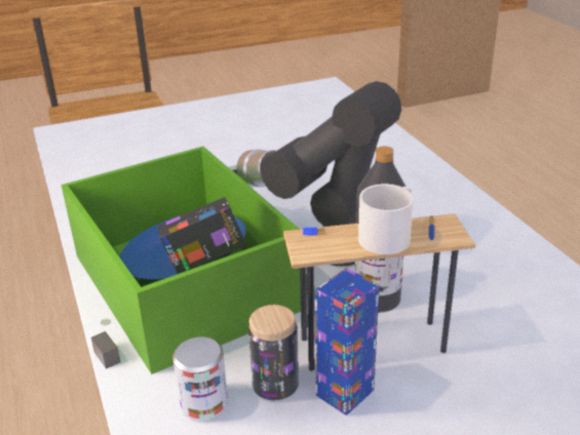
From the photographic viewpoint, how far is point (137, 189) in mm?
1464

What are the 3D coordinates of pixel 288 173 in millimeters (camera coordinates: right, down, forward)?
(-2, -80, 1295)

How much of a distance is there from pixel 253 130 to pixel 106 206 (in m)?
0.623

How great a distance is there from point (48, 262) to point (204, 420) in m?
1.890

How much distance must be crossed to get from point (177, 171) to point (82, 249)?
250 mm

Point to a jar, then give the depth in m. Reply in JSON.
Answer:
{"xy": [273, 352], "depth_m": 1.064}

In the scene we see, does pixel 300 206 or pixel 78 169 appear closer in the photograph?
pixel 300 206

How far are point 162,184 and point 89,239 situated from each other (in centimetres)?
24.4

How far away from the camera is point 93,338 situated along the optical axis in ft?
3.971

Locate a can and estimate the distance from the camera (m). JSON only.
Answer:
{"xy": [200, 379], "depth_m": 1.044}

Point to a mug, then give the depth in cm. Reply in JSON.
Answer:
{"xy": [385, 224], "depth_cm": 103.7}

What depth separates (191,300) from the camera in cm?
115.5

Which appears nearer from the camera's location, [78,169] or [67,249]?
[67,249]

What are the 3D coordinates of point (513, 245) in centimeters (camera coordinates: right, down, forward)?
(46.7, 5.9, 146.5)

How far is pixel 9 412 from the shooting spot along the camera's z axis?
2.149 meters

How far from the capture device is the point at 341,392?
1.076 metres

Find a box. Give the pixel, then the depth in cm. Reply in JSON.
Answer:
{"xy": [201, 235], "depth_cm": 122.1}

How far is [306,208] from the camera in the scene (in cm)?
161.0

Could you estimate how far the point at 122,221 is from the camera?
1.480 m

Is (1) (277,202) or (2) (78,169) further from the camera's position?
(2) (78,169)

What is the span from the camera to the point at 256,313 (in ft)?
3.573
